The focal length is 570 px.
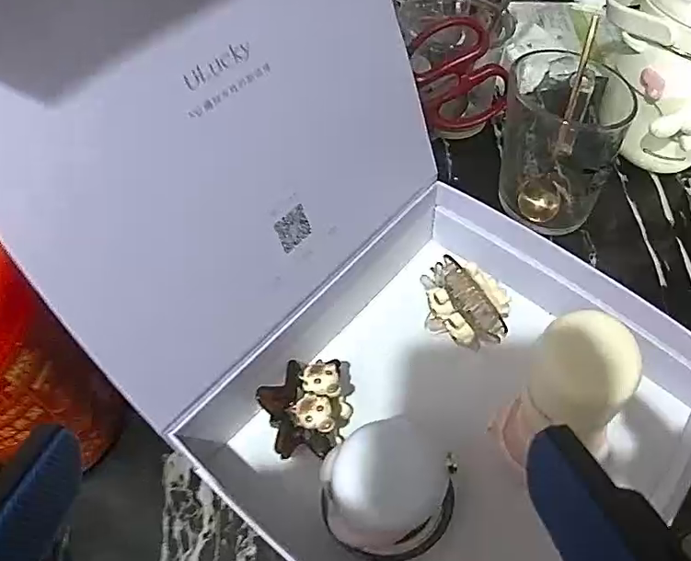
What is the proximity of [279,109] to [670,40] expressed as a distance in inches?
11.46

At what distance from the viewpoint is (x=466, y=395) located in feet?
1.079

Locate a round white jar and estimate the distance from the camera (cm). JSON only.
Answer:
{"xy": [385, 483], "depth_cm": 22.6}

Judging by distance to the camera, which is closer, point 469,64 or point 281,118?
point 281,118

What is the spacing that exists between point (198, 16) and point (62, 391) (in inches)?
7.55

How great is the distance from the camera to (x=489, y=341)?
0.324m

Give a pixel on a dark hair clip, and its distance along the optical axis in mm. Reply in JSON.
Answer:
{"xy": [311, 405], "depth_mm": 287}

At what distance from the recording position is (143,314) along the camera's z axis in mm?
233

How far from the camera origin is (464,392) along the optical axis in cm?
33.1

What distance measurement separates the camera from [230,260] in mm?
258

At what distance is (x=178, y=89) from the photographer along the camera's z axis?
8.32 inches

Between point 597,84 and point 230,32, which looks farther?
point 597,84

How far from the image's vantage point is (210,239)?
24.5 cm

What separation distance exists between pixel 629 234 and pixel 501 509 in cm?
23.5

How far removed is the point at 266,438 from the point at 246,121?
0.592ft

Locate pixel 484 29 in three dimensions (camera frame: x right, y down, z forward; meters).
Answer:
(0.095, -0.166, 0.345)

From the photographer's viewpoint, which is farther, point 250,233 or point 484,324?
point 484,324

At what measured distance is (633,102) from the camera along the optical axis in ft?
1.044

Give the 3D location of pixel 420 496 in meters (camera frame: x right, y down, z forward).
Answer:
(0.032, 0.091, 0.225)
